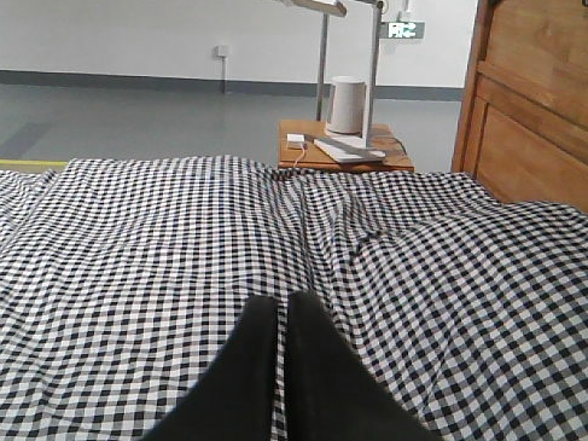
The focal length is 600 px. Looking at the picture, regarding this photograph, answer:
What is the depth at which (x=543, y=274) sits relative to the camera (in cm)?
77.9

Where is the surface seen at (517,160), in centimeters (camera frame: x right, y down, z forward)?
(47.3, -12.9, 127.7)

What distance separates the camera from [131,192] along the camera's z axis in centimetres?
122.6

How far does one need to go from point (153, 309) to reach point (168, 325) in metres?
0.048

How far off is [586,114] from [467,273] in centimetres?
40.3

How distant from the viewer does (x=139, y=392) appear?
2.183 feet

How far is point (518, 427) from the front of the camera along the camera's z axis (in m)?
0.642

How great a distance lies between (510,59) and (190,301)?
911 millimetres

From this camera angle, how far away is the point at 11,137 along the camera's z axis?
330.3 cm

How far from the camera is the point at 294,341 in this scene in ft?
0.337

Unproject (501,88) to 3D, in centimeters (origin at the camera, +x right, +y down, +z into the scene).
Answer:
(46.9, -29.8, 135.2)

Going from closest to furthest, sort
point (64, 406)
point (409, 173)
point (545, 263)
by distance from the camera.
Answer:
point (64, 406) → point (545, 263) → point (409, 173)

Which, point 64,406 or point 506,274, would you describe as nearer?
point 64,406

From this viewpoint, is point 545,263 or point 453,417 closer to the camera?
point 453,417

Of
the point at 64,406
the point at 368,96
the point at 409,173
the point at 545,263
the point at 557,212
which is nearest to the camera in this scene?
the point at 64,406

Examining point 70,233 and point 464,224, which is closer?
point 464,224

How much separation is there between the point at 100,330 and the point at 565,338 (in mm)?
560

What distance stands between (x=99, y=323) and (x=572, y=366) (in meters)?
0.569

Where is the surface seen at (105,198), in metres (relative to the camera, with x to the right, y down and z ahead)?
(-0.383, -0.044, 1.207)

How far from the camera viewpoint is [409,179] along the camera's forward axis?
4.852 feet

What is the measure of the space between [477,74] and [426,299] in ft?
2.790

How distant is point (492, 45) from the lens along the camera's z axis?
1.410 meters

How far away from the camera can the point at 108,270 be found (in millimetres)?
925
